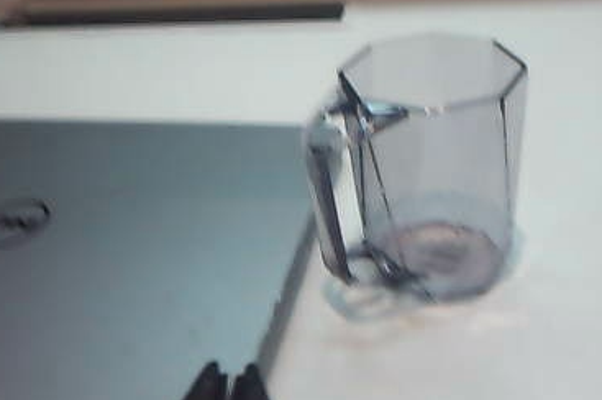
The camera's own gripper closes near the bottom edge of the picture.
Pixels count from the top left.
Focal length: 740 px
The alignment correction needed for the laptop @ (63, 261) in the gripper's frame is 11 centimetres left and 18 centimetres down.
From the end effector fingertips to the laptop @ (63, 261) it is 30 centimetres.
